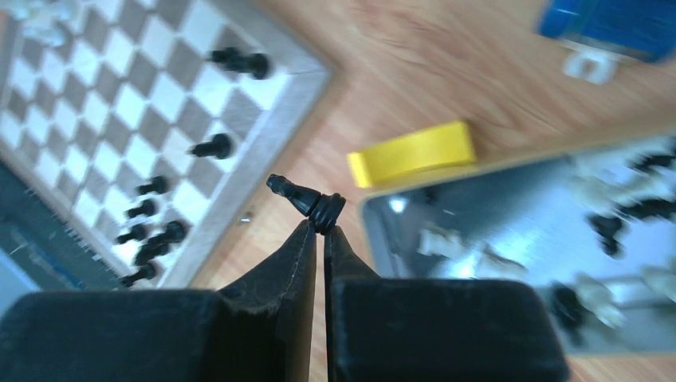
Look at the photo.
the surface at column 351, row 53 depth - 24 cm
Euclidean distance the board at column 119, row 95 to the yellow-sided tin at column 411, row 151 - 24 cm
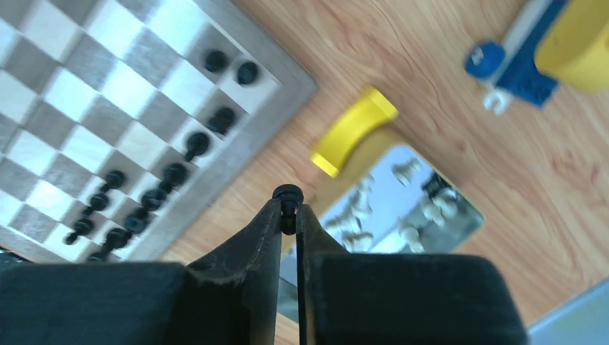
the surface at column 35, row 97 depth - 22 cm
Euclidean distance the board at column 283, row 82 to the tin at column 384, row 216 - 16 cm
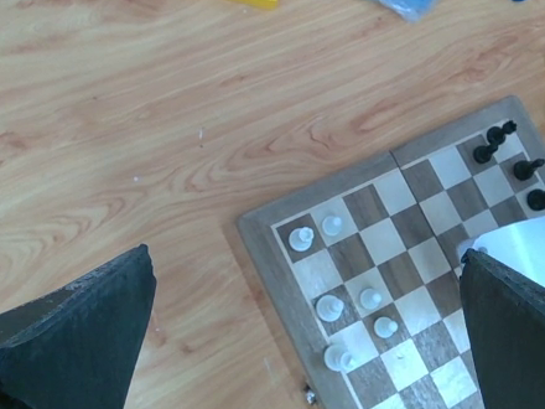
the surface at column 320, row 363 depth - 40 cm
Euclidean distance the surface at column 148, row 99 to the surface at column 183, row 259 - 14 cm
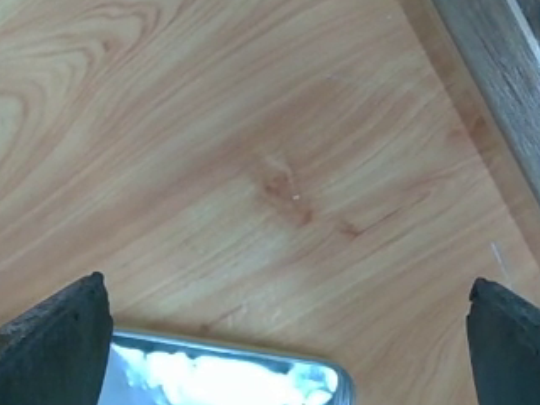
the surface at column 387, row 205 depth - 31 cm
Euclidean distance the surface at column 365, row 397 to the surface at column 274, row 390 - 4 cm
